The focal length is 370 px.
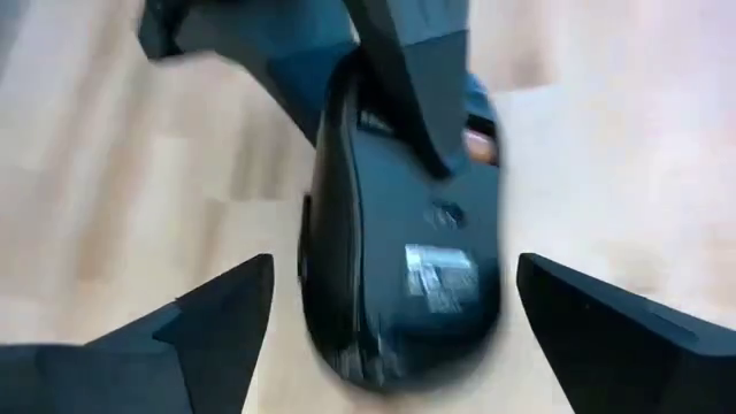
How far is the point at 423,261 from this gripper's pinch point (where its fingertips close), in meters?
0.014

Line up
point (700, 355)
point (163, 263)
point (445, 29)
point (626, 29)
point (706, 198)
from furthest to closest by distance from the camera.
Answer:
point (163, 263) → point (626, 29) → point (706, 198) → point (445, 29) → point (700, 355)

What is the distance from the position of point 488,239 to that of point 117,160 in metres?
0.231

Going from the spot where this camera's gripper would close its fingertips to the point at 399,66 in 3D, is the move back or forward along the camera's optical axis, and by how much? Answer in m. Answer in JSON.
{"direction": "back", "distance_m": 0.019}

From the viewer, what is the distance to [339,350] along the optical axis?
92 mm

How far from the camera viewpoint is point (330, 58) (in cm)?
13.3

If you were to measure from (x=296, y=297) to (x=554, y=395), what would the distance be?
4.49 inches

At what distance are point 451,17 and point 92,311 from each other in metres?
0.231

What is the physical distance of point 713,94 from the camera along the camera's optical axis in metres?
0.155

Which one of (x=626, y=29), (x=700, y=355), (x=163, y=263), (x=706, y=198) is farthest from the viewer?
(x=163, y=263)

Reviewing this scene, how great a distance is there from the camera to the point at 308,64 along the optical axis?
12.9 centimetres

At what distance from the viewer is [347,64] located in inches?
4.01

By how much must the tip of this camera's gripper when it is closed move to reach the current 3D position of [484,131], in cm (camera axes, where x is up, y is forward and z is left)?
(4.2, 0.7, -2.5)

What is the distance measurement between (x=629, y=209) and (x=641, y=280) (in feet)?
0.092

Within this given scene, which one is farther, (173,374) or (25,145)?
(25,145)

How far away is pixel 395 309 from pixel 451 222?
2.9cm

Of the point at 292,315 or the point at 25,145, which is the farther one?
the point at 25,145

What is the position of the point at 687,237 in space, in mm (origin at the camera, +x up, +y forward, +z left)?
(-11, 143, -123)

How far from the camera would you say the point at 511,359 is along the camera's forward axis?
0.480 feet

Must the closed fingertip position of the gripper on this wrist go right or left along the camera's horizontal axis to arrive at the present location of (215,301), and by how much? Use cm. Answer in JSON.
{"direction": "left", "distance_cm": 4.1}

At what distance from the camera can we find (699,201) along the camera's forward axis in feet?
0.476

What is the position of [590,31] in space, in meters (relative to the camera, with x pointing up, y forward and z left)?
(0.084, 0.177, -0.106)

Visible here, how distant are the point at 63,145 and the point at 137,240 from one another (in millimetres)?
103

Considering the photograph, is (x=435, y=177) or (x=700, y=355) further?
(x=435, y=177)

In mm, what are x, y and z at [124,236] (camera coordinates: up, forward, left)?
(-16, 214, 140)

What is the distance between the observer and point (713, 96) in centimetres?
15.5

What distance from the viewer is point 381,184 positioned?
96mm
